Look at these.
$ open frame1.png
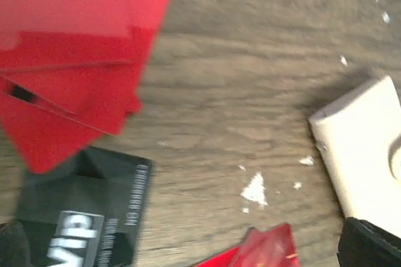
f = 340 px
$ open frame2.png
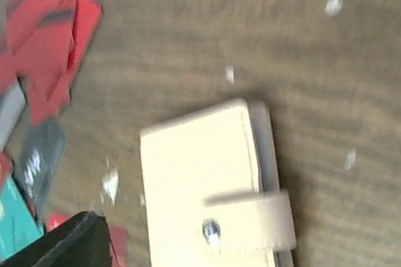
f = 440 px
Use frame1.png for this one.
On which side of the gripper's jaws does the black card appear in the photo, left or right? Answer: left
